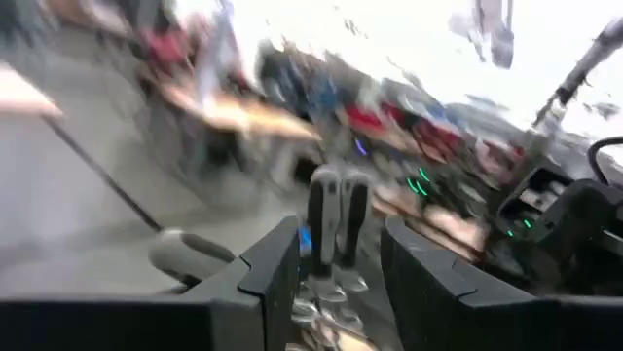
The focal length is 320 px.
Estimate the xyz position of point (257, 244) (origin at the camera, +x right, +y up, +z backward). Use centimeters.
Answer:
(-1.5, -1.7, -8.2)

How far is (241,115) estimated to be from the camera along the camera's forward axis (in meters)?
3.262

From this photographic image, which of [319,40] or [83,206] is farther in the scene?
[319,40]

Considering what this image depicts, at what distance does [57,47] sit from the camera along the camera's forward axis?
4.243 m

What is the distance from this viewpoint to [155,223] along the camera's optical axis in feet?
7.694

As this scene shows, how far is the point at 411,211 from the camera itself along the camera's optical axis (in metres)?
1.957

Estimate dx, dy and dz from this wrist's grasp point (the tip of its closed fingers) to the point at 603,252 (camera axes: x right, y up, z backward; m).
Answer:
(0.181, -0.030, -0.096)

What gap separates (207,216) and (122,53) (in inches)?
119.69

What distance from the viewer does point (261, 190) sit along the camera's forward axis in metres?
3.705

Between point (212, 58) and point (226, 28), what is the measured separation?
287 millimetres

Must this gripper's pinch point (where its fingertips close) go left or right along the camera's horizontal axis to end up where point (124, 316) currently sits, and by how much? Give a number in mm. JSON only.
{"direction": "left", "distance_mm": 32}

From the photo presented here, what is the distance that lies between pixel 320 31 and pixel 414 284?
4602 millimetres

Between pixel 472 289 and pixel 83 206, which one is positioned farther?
pixel 83 206

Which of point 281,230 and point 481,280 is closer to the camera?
point 481,280

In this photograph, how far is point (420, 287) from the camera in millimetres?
74

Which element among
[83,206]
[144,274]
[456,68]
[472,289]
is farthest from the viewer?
[456,68]

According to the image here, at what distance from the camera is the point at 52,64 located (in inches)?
166.31

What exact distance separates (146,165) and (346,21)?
3.095 meters

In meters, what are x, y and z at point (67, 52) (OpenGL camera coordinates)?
(-3.386, 1.731, -4.290)

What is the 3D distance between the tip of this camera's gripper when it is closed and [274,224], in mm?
2996

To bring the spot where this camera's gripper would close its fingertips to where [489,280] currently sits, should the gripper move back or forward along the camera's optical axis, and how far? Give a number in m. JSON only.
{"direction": "back", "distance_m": 0.045}

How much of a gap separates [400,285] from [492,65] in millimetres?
4690

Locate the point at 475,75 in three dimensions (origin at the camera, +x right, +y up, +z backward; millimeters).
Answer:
(2111, 1333, -4076)

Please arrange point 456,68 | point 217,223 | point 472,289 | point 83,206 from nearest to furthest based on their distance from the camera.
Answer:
1. point 472,289
2. point 83,206
3. point 217,223
4. point 456,68

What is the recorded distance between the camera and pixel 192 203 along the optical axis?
2.829 meters

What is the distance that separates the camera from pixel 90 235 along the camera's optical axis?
1967 mm

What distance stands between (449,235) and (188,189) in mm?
2350
